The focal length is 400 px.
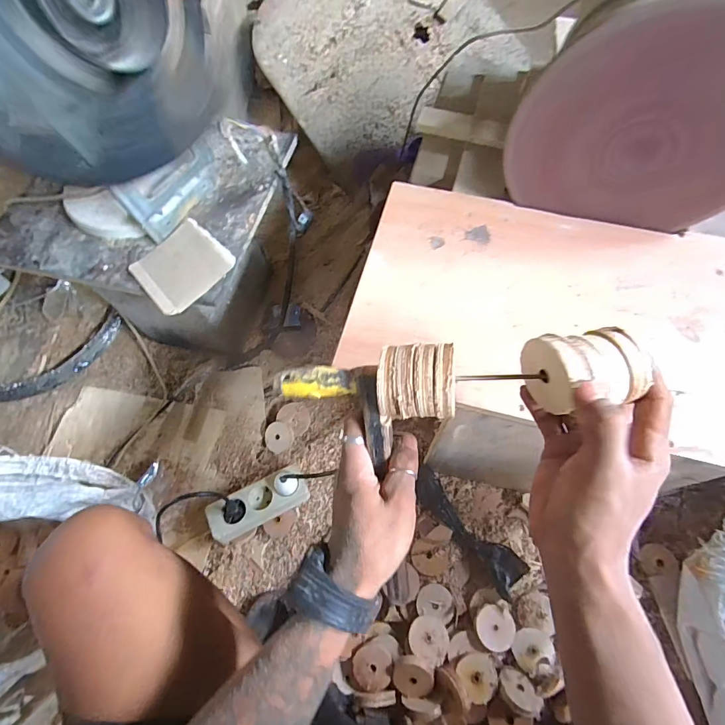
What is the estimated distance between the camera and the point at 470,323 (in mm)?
445

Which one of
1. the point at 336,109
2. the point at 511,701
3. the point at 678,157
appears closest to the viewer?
the point at 678,157

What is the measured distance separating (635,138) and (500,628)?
62.4 centimetres

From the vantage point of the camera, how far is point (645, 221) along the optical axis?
0.501 metres

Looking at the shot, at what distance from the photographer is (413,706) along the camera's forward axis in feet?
1.718

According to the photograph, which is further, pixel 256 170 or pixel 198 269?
pixel 256 170

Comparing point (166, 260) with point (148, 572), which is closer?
point (148, 572)

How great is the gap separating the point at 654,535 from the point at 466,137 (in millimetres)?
669

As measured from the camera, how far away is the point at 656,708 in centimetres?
21.9

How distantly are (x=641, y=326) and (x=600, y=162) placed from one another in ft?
0.627

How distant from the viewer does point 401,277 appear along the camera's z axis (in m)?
0.470

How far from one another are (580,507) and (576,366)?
8.3 cm

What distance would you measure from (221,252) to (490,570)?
1.923 feet

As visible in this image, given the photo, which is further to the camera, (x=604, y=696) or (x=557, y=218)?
(x=557, y=218)

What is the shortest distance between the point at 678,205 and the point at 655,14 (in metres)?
0.210

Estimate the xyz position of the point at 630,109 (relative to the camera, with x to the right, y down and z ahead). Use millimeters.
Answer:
(269, -254, 402)

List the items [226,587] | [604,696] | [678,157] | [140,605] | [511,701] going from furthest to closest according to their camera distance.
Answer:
[226,587]
[511,701]
[678,157]
[140,605]
[604,696]

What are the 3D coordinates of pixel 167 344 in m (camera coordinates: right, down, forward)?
(-0.419, -0.038, 0.860)

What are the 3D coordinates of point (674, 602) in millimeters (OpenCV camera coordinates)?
(437, 336, 560)

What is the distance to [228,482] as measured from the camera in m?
0.703

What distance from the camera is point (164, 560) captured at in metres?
0.363

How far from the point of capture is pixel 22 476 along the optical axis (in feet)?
1.820

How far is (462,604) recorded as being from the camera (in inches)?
22.64
